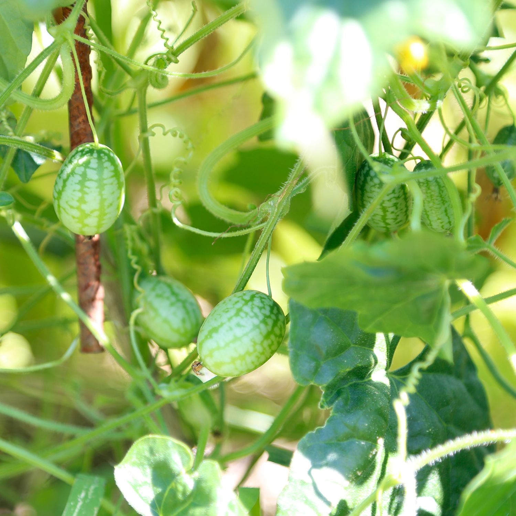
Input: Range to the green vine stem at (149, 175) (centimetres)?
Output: Somewhere near 30 centimetres.
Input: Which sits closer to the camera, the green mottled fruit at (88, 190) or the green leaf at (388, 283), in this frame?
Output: The green leaf is the nearer one.
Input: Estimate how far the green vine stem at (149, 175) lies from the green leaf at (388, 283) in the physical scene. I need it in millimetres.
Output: Close to 119 millimetres.
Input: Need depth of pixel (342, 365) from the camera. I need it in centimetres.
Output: 26 centimetres.
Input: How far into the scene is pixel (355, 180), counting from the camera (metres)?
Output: Approximately 0.28 metres.
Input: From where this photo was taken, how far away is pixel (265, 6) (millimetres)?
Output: Roughly 190 millimetres.
